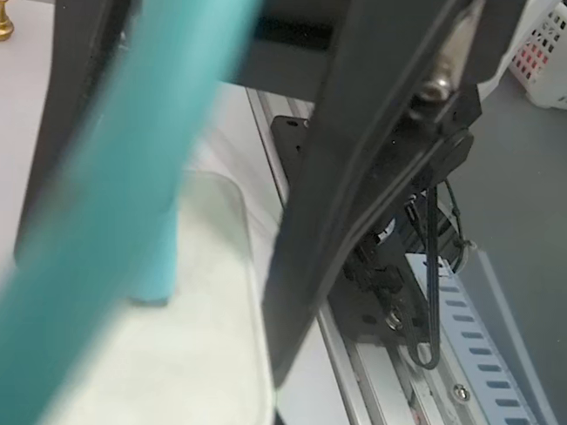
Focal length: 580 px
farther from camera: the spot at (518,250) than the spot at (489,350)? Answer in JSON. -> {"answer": true}
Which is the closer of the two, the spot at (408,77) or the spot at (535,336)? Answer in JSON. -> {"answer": "spot at (408,77)"}
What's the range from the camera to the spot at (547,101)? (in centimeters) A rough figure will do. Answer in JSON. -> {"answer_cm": 73}
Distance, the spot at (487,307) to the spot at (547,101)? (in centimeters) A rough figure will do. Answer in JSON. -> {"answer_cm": 34}
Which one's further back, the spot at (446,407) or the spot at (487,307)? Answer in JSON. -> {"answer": "spot at (487,307)"}
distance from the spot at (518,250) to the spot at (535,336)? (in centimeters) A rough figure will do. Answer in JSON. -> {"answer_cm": 8}
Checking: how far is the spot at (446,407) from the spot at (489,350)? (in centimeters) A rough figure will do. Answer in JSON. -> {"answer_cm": 7}
